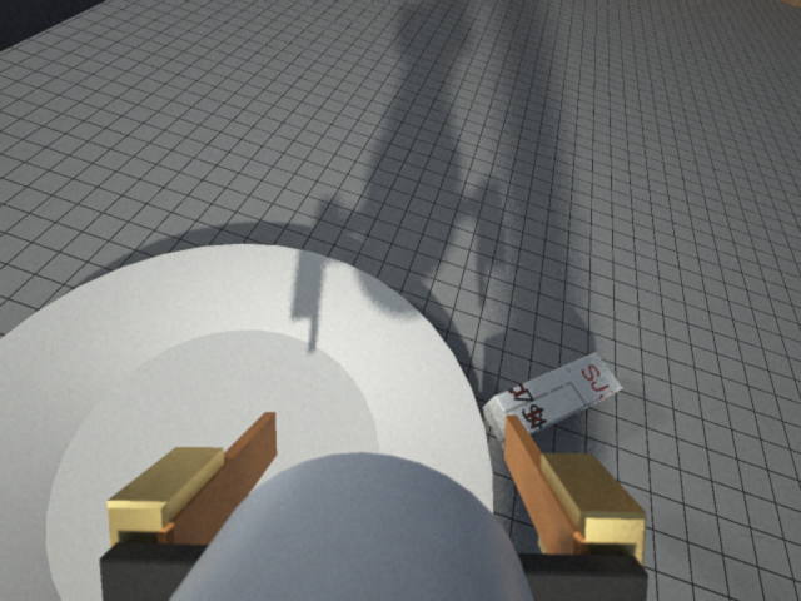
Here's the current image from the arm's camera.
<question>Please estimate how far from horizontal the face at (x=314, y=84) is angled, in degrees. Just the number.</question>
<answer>0</answer>
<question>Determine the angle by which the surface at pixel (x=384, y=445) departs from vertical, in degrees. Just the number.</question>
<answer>73</answer>
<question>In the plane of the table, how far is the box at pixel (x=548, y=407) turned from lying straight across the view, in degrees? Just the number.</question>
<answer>25</answer>
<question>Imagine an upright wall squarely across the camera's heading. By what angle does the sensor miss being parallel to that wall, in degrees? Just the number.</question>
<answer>55</answer>
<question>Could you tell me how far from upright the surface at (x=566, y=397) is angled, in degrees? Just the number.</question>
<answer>90</answer>
